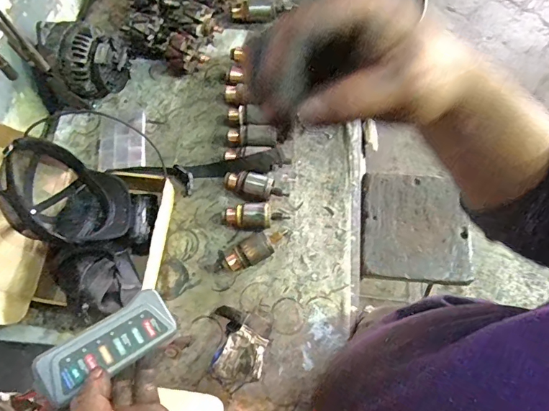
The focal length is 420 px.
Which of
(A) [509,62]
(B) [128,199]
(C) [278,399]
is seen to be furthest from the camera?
(A) [509,62]

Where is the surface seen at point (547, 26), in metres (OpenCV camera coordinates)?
(1.129, -0.741, 1.717)

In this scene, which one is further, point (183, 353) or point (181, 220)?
point (181, 220)

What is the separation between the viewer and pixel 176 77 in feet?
3.336

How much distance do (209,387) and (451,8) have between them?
69.87 inches

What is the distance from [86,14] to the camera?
111.8cm

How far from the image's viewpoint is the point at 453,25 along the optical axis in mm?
1710

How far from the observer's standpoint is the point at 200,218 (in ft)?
2.882

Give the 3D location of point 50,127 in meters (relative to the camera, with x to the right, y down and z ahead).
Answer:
(-0.529, -0.184, 0.984)

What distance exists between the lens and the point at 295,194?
0.891 metres

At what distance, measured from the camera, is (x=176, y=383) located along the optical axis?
2.489 ft

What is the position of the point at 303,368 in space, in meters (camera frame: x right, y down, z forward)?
(0.053, 0.300, 0.762)

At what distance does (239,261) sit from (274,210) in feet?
0.451

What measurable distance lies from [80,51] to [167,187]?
341 mm

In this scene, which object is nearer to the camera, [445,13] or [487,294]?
[487,294]

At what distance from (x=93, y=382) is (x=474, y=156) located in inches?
12.86

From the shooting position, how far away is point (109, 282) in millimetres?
665

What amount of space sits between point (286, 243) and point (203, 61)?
481 millimetres

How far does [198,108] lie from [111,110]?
0.208m

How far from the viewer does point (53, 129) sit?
38.62 inches

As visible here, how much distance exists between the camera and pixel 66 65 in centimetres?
87.5

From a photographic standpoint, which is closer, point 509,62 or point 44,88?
point 44,88

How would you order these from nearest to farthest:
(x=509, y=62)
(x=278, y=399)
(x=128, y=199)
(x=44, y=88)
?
1. (x=278, y=399)
2. (x=128, y=199)
3. (x=44, y=88)
4. (x=509, y=62)
